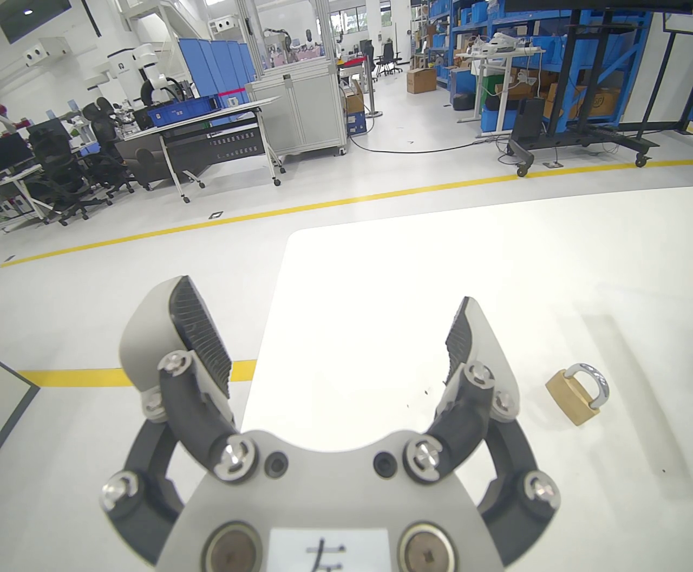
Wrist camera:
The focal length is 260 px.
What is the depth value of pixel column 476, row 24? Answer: About 9.9 feet.
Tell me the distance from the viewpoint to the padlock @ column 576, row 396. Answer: About 0.7 feet.
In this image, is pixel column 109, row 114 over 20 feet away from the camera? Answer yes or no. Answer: No.
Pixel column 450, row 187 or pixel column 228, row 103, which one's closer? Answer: Pixel column 450, row 187.
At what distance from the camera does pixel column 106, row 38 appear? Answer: About 14.2 feet.
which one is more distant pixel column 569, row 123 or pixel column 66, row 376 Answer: Pixel column 569, row 123.
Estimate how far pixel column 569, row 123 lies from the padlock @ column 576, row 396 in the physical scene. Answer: About 10.3 feet.
